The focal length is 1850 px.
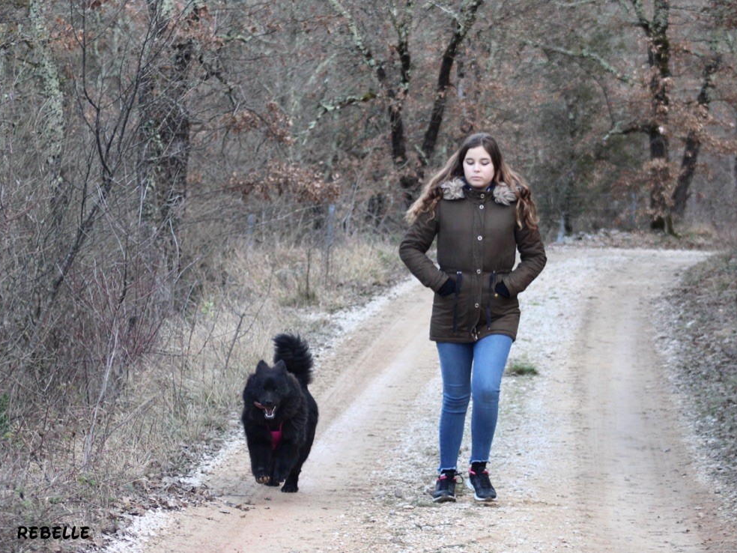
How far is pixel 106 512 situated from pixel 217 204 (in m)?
18.5

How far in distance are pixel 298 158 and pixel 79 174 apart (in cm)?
2211

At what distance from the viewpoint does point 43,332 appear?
1619 centimetres

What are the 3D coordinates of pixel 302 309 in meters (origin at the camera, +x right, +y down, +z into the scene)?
(-0.99, 0.51, 28.08)

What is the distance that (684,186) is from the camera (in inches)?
2311

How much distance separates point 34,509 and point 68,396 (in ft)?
18.8

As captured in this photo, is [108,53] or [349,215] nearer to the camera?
[108,53]

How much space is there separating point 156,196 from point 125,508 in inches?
554

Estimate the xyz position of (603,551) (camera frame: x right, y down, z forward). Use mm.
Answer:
(1405, 1643, 11067)

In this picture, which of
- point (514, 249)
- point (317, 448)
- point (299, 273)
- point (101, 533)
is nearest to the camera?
point (101, 533)

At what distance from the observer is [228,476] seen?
14416 mm

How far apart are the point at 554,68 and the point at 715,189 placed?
29.7 ft

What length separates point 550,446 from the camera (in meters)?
16.5

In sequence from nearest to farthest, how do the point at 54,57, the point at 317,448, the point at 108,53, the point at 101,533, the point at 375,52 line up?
the point at 101,533
the point at 317,448
the point at 54,57
the point at 108,53
the point at 375,52

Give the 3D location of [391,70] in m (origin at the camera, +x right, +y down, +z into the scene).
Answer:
(0.55, -4.95, 44.56)

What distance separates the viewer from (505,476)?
1460cm

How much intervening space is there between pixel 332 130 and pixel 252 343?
84.2 feet

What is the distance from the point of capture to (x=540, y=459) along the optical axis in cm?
1567

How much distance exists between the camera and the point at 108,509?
11.2 meters

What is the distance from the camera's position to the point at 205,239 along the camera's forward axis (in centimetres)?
2929

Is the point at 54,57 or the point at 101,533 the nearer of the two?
the point at 101,533

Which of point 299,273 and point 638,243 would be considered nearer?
point 299,273

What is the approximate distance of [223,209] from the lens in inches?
1171
